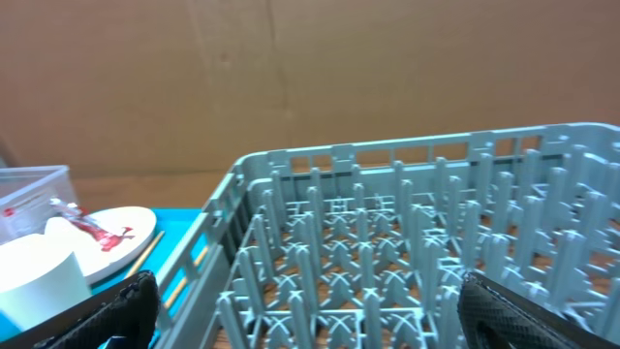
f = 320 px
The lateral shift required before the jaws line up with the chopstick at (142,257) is 9 in left.
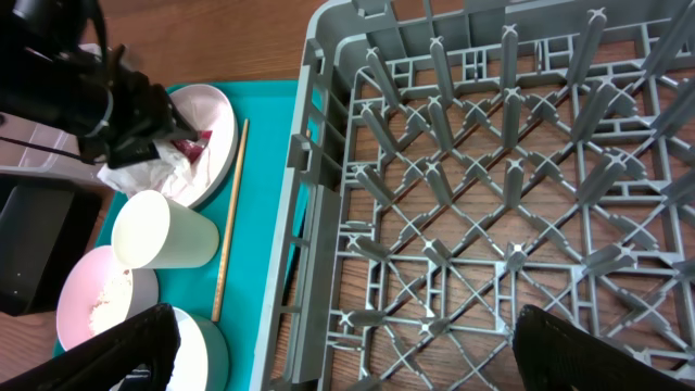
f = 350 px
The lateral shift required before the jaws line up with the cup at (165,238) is 7 in left.
